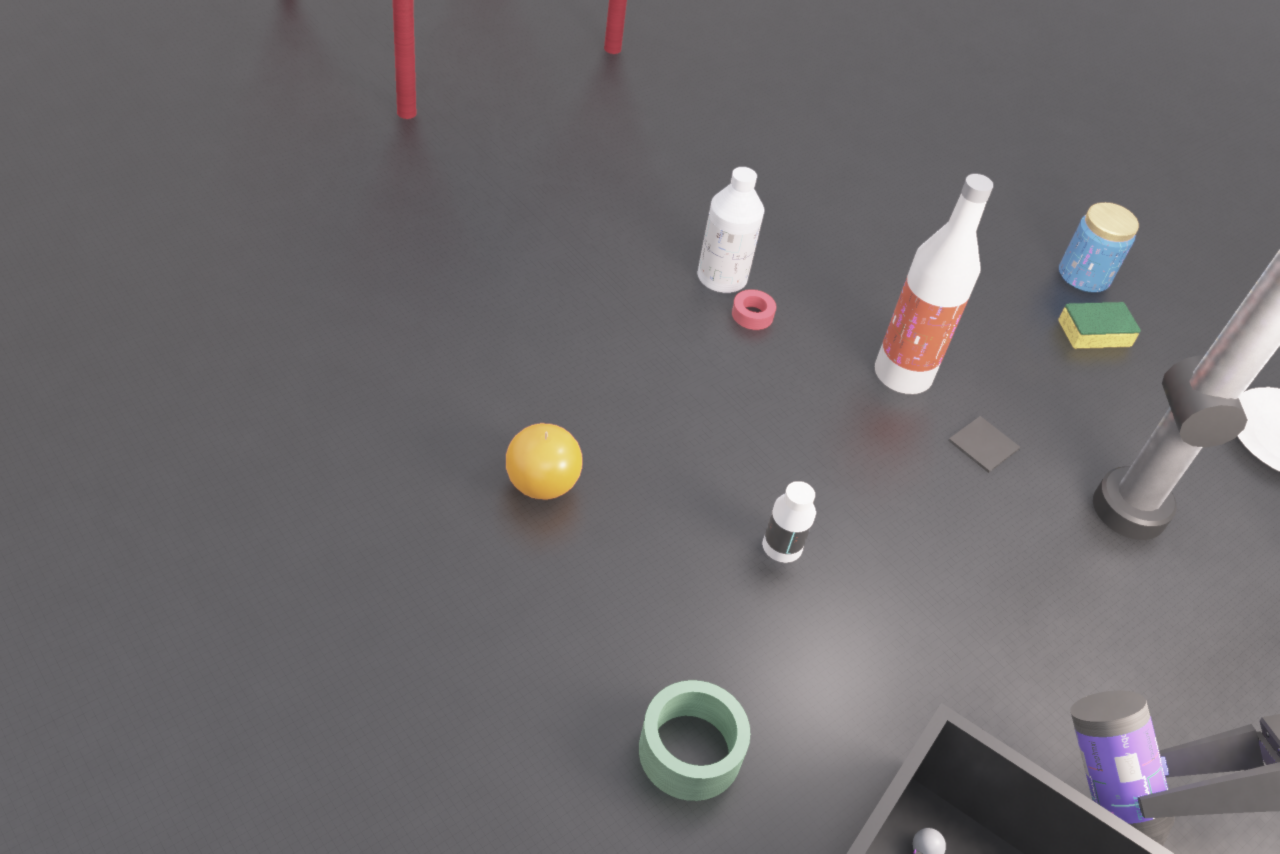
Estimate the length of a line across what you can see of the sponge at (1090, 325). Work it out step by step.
True size ≈ 9.7 cm
Opposite edges: (1062, 326), (1136, 324)
Apparent size = √((1136 - 1062)² + (326 - 324)²) = 74 px
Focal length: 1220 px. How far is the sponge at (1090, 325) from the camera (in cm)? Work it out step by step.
Distance = focal length × true size / apparent size = 1220 × 9.7 / 74 = 159.9 cm
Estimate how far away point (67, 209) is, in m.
1.579
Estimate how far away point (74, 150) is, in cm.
165.8
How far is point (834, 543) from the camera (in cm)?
136.3
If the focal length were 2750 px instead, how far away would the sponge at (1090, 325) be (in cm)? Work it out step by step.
Distance = focal length × true size / apparent size = 2750 × 9.7 / 74 = 360.5 cm
